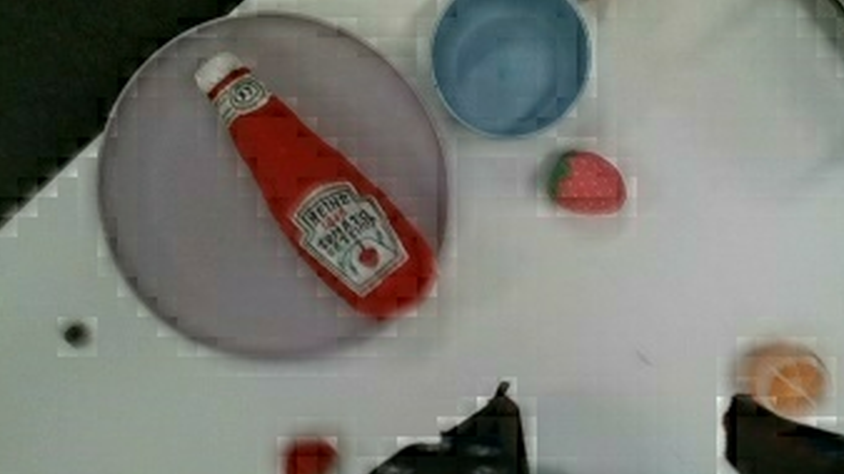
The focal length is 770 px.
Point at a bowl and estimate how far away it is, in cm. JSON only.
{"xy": [510, 61], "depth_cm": 54.7}
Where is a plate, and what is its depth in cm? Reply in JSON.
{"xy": [176, 273], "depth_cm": 53.9}
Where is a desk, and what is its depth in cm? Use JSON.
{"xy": [687, 310], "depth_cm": 56.1}
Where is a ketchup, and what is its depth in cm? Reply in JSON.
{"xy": [318, 203], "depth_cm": 48.5}
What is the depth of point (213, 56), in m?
0.521
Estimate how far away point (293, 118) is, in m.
0.510
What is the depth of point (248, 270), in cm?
54.5
